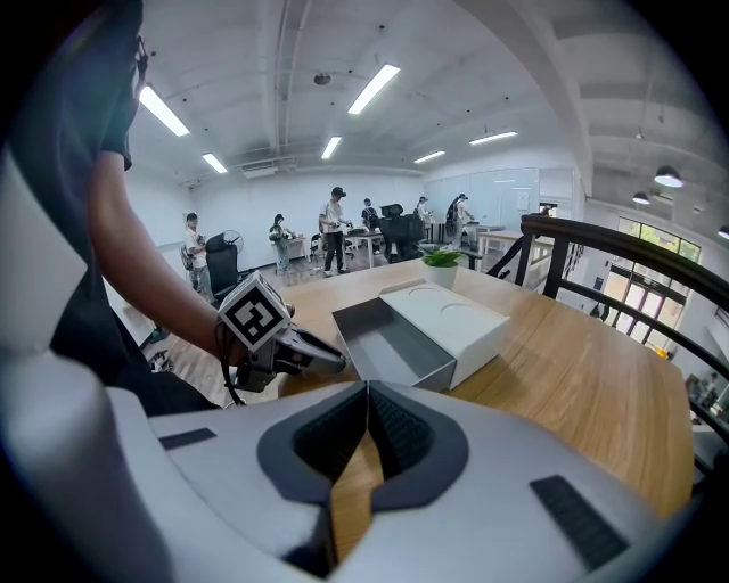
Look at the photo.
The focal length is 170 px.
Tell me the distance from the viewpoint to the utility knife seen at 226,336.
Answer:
no utility knife in this image
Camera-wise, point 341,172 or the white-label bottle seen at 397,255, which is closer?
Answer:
no white-label bottle visible
